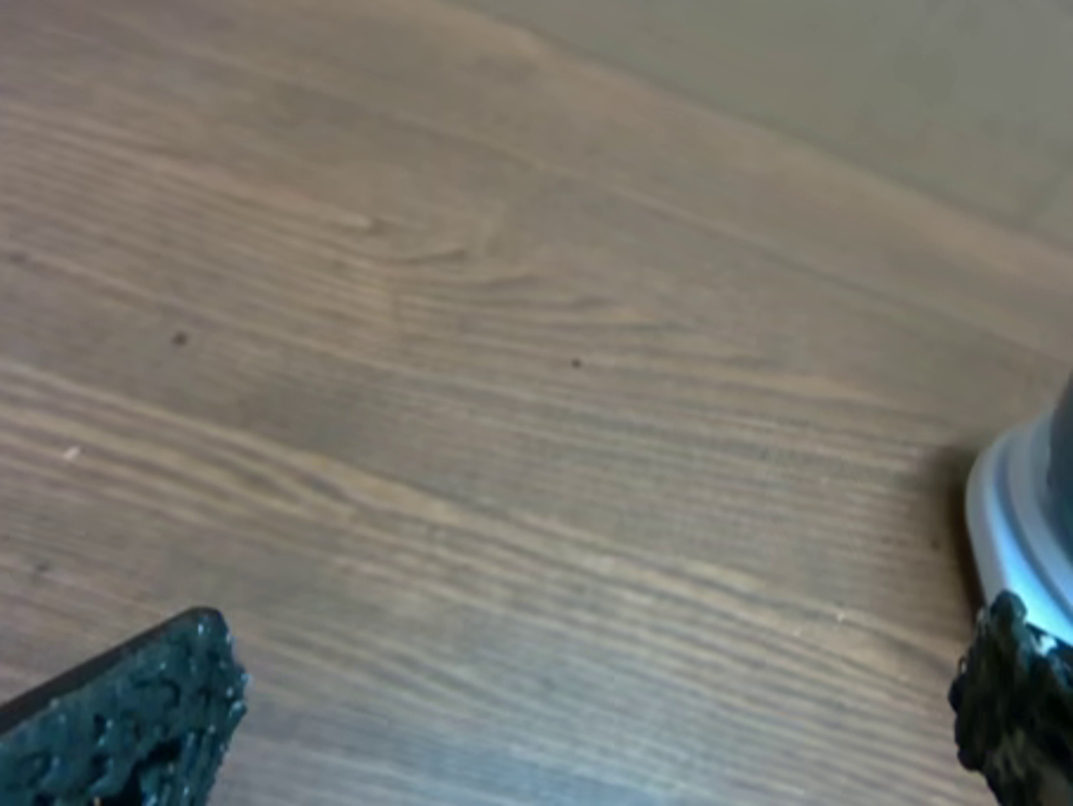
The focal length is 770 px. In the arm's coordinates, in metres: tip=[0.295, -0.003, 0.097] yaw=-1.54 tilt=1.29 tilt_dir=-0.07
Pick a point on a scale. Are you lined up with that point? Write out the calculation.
Scale: at (1026, 566)
Spot straight below the gripper: below the image
Error right in the image: about 0.178 m
Error up in the image: about 0.104 m
Image right, in the arm's axes = (cos(yaw), sin(yaw)) = (cos(-1.54), sin(-1.54)) = (0.031, -1.000)
Image up, in the arm's axes = (-sin(yaw), cos(yaw)) = (1.000, 0.031)
Move = error right * image right + error up * image up = 0.178 * (0.031, -1.000) + 0.104 * (1.000, 0.031) = (0.110, -0.175) m
Target = tip + move = (0.295, -0.003) + (0.110, -0.175) = (0.405, -0.178) m
Distance to move = sqrt(0.110^2 + (-0.175)^2) = 0.207 m
Lined up (within 0.02 m)? 0.207 >= 0.02, so no
